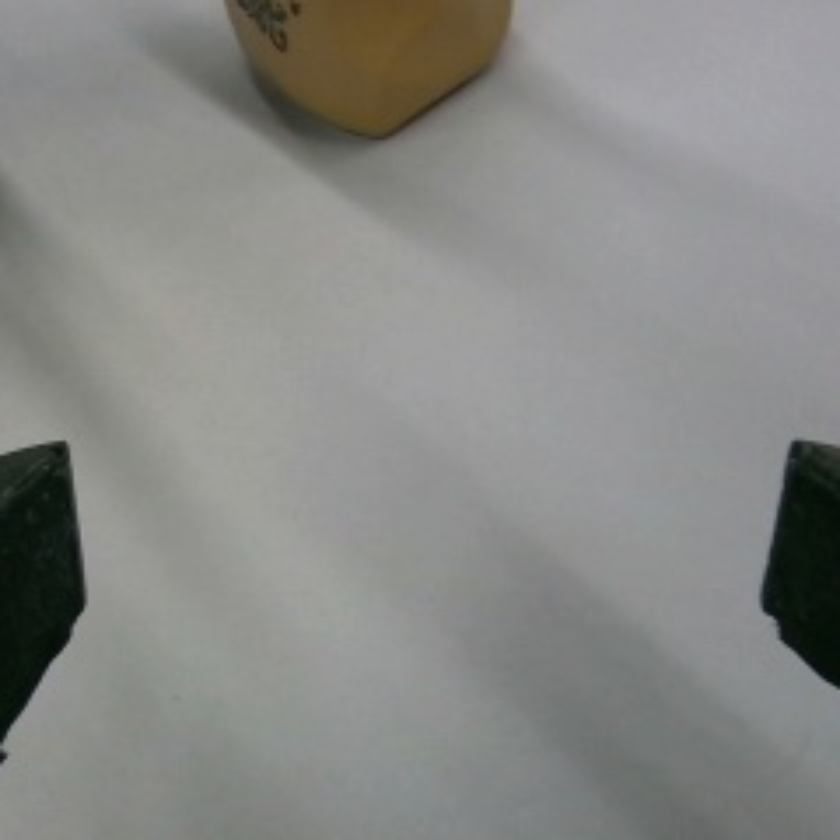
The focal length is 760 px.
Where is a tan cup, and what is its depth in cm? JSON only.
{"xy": [365, 61], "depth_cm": 18.6}
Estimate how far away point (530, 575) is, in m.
0.152
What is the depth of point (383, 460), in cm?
16.8
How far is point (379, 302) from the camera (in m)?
0.187
